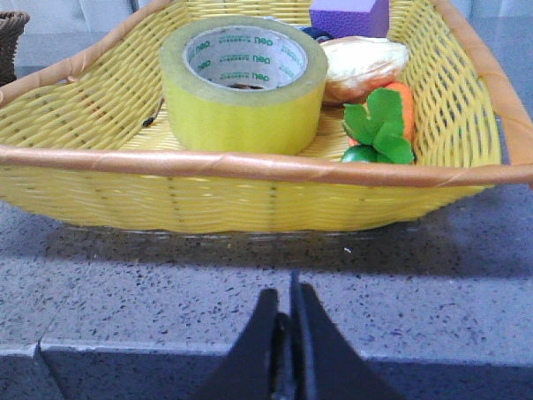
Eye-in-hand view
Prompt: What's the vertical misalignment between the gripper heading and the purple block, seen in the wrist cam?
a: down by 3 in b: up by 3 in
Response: b: up by 3 in

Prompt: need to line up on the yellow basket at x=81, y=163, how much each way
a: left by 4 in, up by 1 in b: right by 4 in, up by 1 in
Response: a: left by 4 in, up by 1 in

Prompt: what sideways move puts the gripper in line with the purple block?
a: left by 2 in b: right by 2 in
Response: b: right by 2 in

